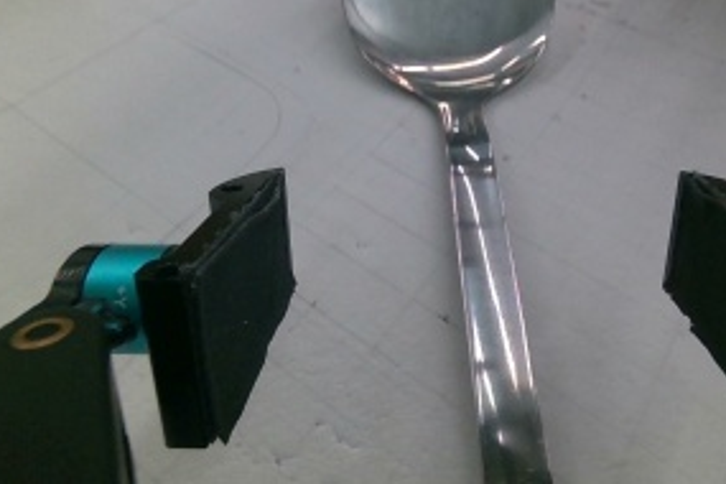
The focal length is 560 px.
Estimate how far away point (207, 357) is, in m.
0.069
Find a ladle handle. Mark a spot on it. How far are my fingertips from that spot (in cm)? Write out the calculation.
Where the fingertips would meet: at (472, 215), depth ~ 11.4 cm
Ladle handle: at (505, 396), depth ~ 14.8 cm
Ahead = object depth - fingertip depth = 14.8 - 11.4 = 3.4 cm
Right of the fingertips ~ 1.2 cm
Down from the fingertips ~ 5.1 cm
Straight-line distance = sqrt(ahead**2 + right**2 + down**2) = sqrt(3.4**2 + 1.2**2 + 5.1**2) = 6.2 cm
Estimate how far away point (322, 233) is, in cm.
18.5
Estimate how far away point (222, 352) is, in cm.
7.3
